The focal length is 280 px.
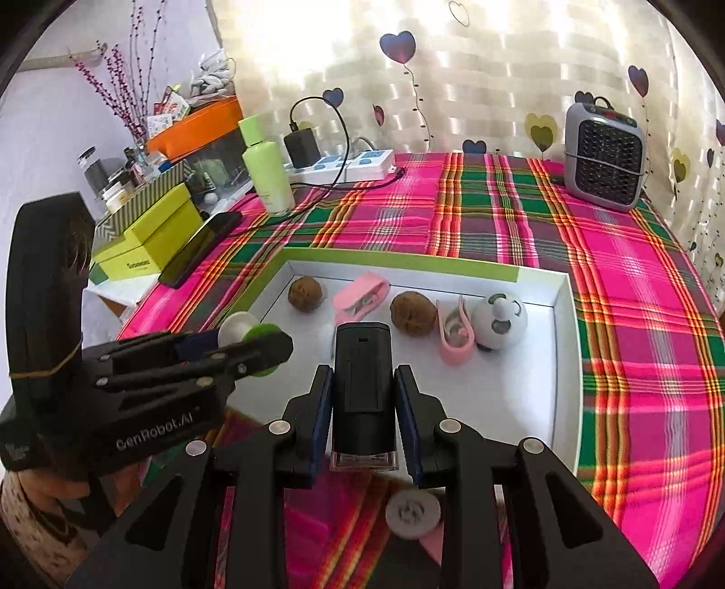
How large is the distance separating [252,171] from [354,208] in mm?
153

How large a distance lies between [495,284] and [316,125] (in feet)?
1.71

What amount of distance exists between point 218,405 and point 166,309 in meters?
0.29

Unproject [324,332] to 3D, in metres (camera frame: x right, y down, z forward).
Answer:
(-0.028, 0.022, 0.214)

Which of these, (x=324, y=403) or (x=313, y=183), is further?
(x=313, y=183)

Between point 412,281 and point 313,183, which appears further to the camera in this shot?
point 313,183

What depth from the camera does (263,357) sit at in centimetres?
13.8

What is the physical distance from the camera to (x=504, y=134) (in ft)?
1.27

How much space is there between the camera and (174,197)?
389 mm

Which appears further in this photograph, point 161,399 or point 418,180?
point 418,180

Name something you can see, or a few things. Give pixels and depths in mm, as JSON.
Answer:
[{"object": "white round toy", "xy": [501, 323], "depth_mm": 160}, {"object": "grey disc", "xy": [413, 510], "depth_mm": 105}]

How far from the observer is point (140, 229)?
0.33 m

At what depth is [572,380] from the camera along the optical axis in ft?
0.38

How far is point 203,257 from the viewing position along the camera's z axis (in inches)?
13.87

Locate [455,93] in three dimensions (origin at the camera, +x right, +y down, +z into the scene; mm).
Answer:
(161, -360, 357)

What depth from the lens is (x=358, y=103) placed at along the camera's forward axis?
44.5 centimetres

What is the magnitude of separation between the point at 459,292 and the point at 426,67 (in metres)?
0.41

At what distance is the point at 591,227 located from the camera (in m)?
0.23
